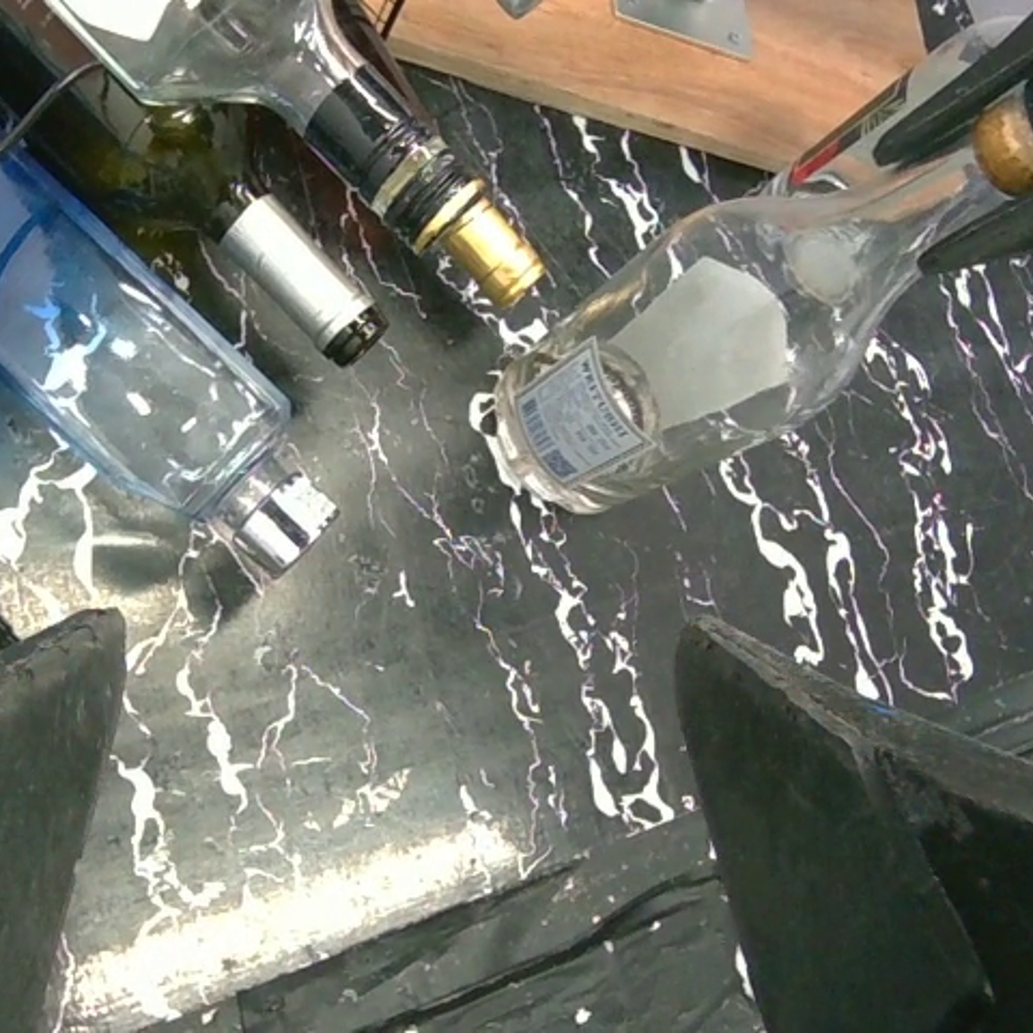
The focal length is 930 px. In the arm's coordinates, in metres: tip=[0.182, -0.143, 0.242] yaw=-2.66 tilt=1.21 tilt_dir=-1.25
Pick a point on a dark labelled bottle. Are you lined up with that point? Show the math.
Dark labelled bottle: at (145, 160)
Where the gripper would land if lowered straight down: (165, 737)
Gap right in the image ≈ -0.034 m
Gap up in the image ≈ 0.204 m
Image right, in the arm's axes = (cos(yaw), sin(yaw)) = (cos(-2.66), sin(-2.66)) = (-0.886, -0.463)
Image up, in the arm's axes = (-sin(yaw), cos(yaw)) = (0.463, -0.886)
Move = gap right · image right + gap up · image up = -0.034 · (-0.886, -0.463) + 0.204 · (0.463, -0.886) = (0.125, -0.165) m
Goal = tip + move = (0.182, -0.143) + (0.125, -0.165) = (0.307, -0.308) m
Distance to move = √(0.125² + (-0.165)²) = 0.207 m
Lined up (within 0.02 m)? 0.207 ≥ 0.02, so no
